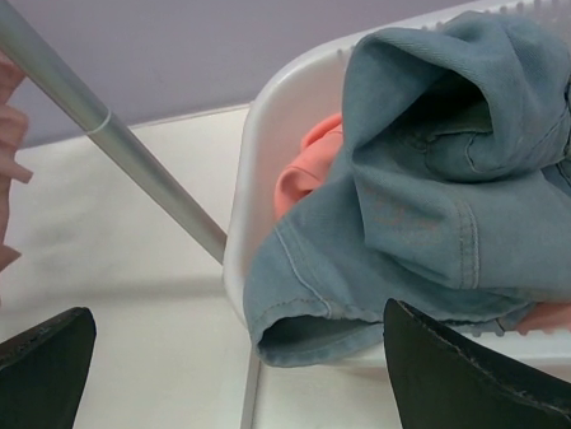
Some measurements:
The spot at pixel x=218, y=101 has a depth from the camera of 0.680 m.
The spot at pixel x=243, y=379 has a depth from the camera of 0.443 m.
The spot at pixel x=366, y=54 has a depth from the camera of 0.271 m.
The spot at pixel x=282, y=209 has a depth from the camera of 0.413 m.
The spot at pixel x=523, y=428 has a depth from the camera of 0.073 m.
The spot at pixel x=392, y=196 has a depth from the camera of 0.294 m.
